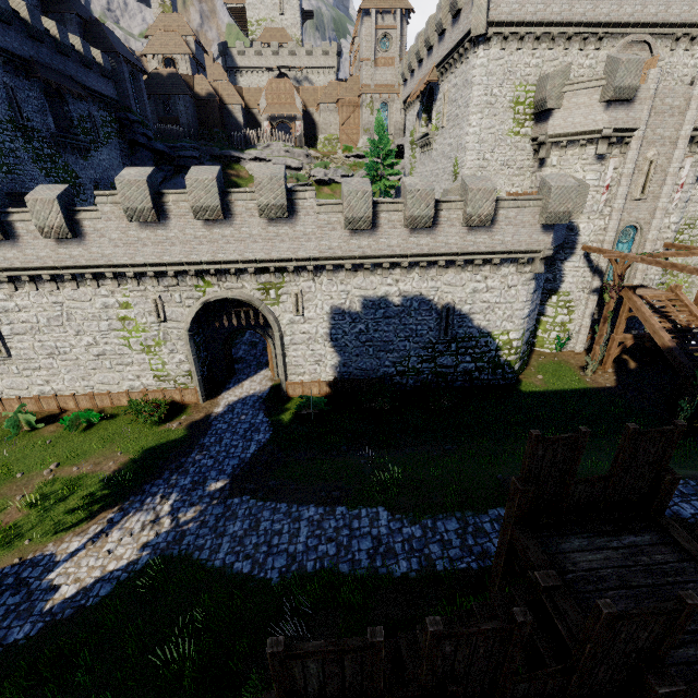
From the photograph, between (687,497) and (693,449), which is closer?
(687,497)

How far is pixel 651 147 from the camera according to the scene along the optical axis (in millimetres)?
21078

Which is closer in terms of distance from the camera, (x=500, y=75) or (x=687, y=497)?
(x=687, y=497)

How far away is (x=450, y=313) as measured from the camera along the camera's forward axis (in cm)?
2002

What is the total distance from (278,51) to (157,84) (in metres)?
26.5

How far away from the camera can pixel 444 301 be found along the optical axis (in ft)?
64.8

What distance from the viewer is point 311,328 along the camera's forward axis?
19.8 m

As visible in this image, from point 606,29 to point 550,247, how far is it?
590 inches

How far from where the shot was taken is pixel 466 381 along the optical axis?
2211cm

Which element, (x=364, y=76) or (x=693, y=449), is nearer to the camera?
(x=693, y=449)

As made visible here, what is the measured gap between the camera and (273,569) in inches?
435

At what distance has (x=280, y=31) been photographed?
65.2 m

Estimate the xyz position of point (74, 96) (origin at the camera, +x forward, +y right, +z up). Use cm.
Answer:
(2953, -2321, 2136)

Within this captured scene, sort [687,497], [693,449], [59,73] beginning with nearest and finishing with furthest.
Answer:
[687,497] → [693,449] → [59,73]

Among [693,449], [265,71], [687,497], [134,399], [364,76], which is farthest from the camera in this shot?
[265,71]

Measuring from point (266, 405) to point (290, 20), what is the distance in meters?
78.5

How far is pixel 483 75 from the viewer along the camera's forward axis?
21.8 meters

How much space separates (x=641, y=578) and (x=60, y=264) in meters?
23.5

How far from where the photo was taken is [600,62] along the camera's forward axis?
22016mm

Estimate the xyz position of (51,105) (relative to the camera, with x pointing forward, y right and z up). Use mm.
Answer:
(28156, -23977, 19665)

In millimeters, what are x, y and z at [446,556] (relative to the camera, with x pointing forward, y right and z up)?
(10211, 2856, -6079)

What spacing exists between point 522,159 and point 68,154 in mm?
35349

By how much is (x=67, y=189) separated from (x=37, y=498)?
44.9 feet
